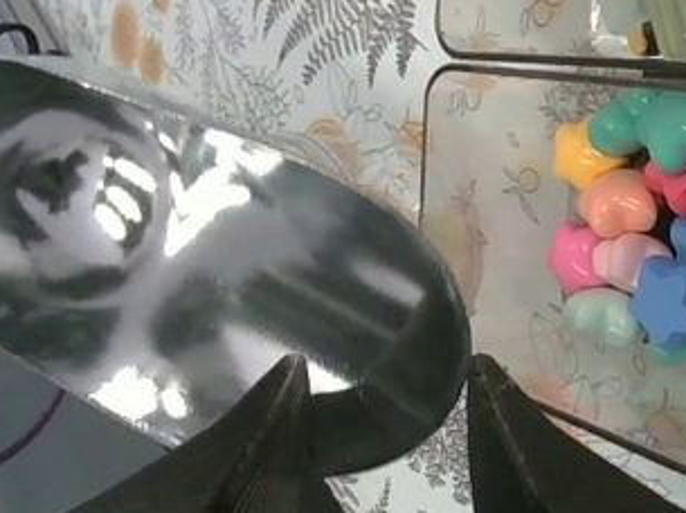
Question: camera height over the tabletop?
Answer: 21.4 centimetres

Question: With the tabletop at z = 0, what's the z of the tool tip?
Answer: 12.3 centimetres

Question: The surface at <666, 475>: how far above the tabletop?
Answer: 0.0 centimetres

